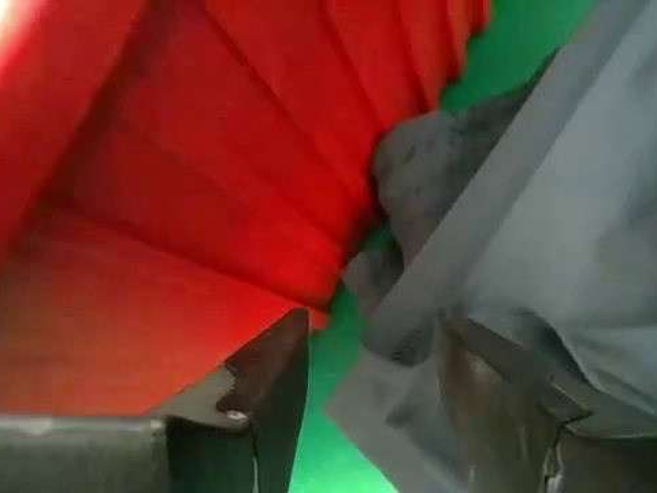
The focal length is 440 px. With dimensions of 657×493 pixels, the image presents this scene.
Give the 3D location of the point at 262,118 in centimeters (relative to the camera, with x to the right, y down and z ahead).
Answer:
(-1.9, -3.7, 12.8)

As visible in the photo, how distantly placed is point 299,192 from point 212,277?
4.6cm

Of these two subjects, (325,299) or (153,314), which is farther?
(325,299)

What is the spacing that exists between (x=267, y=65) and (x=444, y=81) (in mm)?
156

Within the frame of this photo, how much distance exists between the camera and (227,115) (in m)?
0.116

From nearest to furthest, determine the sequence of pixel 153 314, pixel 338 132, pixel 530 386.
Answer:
pixel 530 386 → pixel 153 314 → pixel 338 132

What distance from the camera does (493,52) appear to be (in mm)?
252

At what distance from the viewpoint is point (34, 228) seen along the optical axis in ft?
0.272

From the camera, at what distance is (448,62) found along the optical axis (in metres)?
0.235

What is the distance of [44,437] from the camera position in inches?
1.37

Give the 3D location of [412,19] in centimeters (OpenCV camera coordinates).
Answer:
(3.4, -9.1, 17.9)

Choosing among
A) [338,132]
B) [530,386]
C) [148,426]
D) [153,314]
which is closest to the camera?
[148,426]

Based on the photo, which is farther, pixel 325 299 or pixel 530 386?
pixel 325 299

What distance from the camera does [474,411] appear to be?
0.266 ft

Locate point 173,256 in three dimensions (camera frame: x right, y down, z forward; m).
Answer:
(-0.042, 0.003, 0.120)

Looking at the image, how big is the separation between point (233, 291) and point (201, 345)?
0.069 feet

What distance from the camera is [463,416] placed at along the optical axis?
8.6 centimetres

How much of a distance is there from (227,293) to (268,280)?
0.023 m

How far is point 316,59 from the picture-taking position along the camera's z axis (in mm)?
138

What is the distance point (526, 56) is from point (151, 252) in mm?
228

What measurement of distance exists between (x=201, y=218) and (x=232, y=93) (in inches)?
1.36

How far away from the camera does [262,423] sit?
62 mm

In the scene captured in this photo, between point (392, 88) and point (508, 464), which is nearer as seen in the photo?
point (508, 464)
